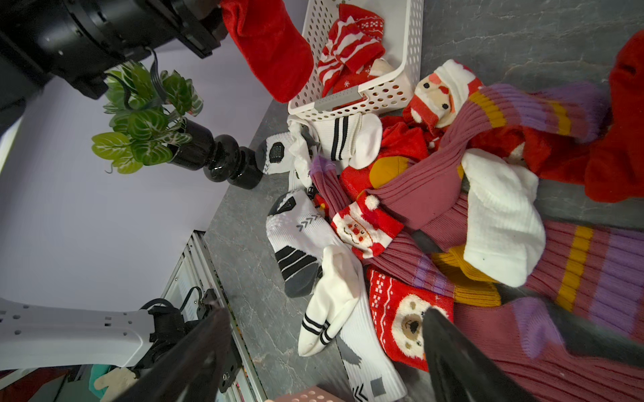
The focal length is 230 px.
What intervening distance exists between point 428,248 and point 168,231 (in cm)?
69.7

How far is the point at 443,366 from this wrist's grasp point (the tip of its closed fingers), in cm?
4.4

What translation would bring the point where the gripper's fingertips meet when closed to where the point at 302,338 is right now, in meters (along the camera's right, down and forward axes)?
(-0.030, 0.138, 0.223)

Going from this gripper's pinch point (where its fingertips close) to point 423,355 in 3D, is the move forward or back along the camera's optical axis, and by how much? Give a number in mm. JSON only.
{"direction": "forward", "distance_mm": 132}

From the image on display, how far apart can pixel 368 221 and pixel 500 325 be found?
16.4cm

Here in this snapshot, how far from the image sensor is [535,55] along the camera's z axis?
26.1 centimetres

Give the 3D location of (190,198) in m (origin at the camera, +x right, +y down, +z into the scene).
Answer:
(-0.385, 0.009, 0.651)

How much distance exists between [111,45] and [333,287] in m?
0.299

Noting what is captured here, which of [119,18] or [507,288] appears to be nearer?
[119,18]

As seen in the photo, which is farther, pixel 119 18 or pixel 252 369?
pixel 252 369

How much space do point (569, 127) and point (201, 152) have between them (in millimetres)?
514

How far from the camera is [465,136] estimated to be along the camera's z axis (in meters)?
0.206

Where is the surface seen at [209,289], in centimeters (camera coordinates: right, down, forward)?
(-27.7, 21.3, 54.6)

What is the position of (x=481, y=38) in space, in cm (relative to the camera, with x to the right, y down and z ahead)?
(21.4, -19.8, 30.4)

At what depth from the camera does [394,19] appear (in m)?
0.401

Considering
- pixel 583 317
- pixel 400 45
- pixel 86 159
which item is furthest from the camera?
pixel 86 159

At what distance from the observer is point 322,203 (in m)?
0.375

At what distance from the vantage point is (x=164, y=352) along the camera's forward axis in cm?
38.4

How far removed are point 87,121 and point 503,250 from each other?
0.729 m

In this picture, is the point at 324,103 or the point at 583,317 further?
the point at 324,103

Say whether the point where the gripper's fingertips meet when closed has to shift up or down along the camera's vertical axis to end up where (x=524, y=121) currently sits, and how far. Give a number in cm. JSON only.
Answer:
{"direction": "up", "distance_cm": 10.8}

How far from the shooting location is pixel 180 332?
1.360ft

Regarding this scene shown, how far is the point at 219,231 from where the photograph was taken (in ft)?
1.972

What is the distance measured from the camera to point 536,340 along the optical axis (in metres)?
0.194

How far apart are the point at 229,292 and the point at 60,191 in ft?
1.373

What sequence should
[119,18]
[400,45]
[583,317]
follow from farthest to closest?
[400,45] > [583,317] > [119,18]

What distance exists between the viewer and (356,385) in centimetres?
28.0
